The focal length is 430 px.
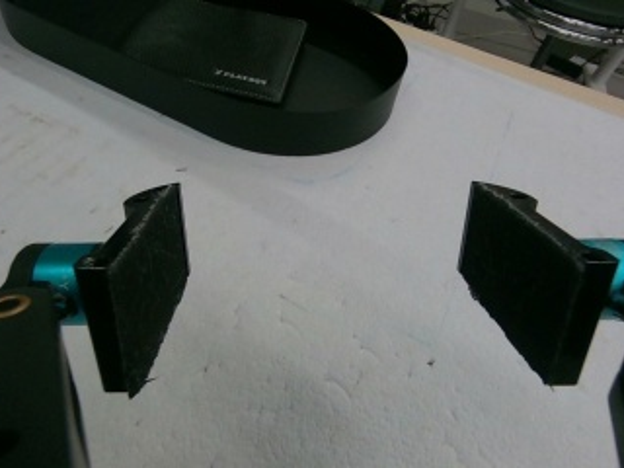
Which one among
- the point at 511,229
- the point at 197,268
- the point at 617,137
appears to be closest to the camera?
the point at 511,229

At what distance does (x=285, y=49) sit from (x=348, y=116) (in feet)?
0.286

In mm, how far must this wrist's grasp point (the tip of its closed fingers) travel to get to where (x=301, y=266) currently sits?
78

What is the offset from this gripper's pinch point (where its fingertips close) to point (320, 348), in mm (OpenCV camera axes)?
(0, 38, 53)

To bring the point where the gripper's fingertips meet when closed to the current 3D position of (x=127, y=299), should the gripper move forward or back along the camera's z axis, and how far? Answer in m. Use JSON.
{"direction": "back", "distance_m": 0.036}

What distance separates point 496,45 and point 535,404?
6.586 ft

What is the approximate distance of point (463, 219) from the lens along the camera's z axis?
0.223m

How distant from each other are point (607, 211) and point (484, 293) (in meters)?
0.190

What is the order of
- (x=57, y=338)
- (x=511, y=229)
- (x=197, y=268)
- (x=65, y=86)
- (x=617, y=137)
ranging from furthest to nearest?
(x=617, y=137) → (x=65, y=86) → (x=197, y=268) → (x=511, y=229) → (x=57, y=338)

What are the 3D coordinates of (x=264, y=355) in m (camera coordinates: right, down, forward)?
(-0.018, 0.046, 0.160)

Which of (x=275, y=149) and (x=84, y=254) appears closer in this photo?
(x=84, y=254)

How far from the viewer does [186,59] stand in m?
0.257

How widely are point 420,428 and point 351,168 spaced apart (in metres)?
0.136

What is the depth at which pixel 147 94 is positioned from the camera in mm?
238

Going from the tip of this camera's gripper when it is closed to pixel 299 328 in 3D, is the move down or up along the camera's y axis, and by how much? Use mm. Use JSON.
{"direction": "down", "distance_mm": 31}

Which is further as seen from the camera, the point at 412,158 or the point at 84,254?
the point at 412,158

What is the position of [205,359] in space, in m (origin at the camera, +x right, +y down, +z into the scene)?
(-0.040, 0.047, 0.155)

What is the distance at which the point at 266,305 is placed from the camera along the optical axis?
0.571ft

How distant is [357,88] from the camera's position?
0.290m

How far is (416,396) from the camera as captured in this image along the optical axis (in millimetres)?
159

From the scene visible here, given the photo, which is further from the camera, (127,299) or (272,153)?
(272,153)

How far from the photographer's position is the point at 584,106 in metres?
0.316

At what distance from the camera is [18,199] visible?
0.189 m

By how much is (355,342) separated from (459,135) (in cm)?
16.4

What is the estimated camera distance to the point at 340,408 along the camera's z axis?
0.152 m

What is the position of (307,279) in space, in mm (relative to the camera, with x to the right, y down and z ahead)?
(-2, 20, 185)

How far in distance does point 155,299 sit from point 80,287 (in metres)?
0.020
